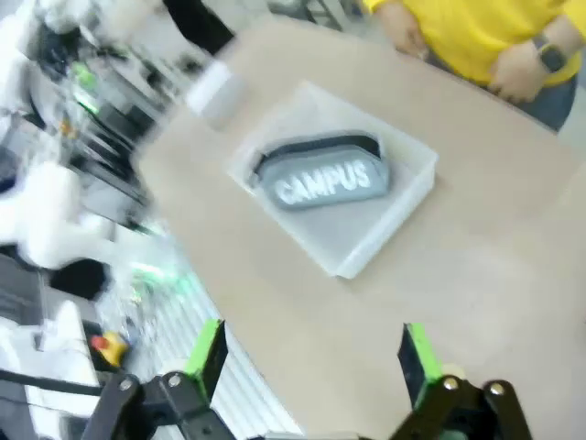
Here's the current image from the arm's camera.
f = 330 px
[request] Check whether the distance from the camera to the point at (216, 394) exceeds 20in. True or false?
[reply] True.
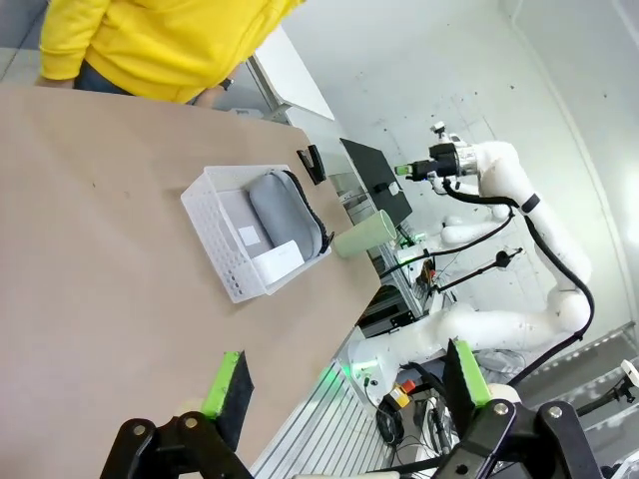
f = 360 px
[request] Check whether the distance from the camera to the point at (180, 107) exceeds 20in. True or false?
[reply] True.
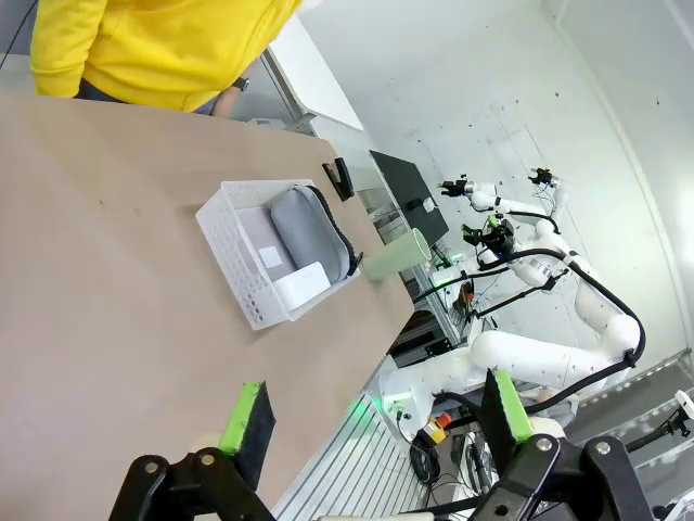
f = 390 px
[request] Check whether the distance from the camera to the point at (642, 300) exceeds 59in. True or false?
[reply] True.
